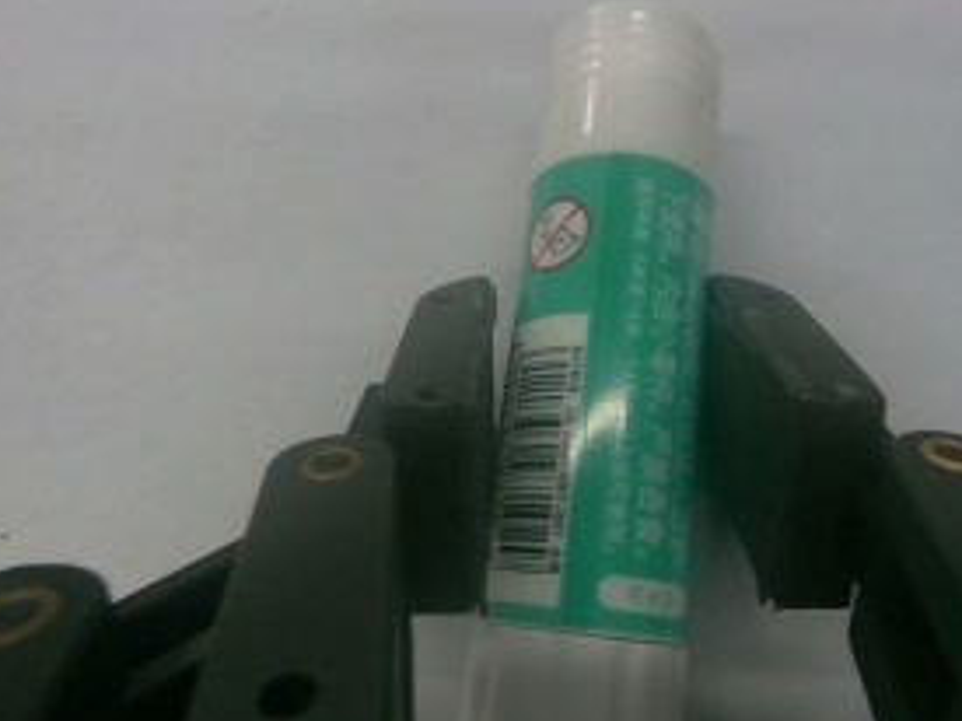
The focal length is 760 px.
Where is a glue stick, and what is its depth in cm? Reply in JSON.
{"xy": [575, 680], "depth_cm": 7.5}
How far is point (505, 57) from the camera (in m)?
0.136
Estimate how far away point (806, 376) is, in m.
0.074
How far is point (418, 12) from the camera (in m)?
0.140
